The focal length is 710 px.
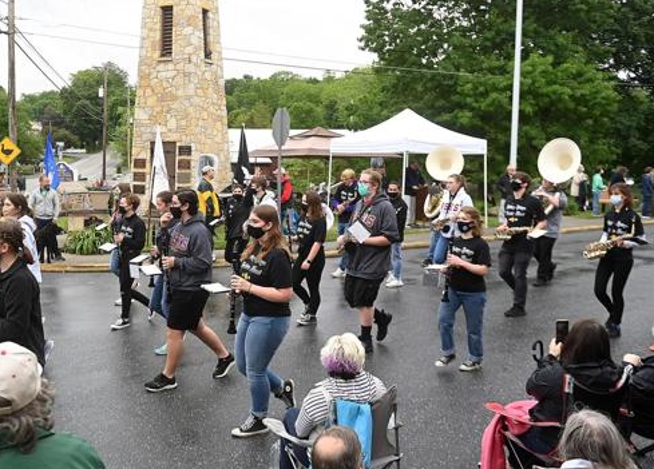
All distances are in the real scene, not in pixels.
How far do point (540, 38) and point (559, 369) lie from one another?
2696cm

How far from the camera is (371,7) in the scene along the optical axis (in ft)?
98.8

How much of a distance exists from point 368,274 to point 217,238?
10.6 meters

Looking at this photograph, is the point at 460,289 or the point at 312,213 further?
the point at 312,213

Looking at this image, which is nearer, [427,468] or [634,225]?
[427,468]

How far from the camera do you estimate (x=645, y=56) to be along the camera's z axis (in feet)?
131

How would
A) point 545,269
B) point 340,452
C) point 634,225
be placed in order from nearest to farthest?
point 340,452, point 634,225, point 545,269

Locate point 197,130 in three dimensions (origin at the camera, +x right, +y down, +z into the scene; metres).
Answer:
(-3.84, -3.08, 20.76)

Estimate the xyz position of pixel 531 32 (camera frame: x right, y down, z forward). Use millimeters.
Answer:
(8134, -8067, 28977)

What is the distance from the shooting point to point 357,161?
116 feet

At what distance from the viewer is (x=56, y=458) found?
215 cm

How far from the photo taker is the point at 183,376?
696 cm

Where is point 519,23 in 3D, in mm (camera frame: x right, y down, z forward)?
(5799, -6395, 21924)

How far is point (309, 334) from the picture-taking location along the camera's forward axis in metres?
8.74

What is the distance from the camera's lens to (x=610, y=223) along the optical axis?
8.65 m

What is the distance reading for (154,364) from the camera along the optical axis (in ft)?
24.4

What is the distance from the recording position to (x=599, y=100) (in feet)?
87.7

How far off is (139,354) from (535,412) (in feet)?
15.5

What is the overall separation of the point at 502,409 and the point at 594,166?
26329 mm

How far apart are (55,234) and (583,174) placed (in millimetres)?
18612

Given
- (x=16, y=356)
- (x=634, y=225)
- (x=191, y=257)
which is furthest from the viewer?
(x=634, y=225)

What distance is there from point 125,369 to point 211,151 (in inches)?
577

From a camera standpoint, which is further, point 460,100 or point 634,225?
point 460,100
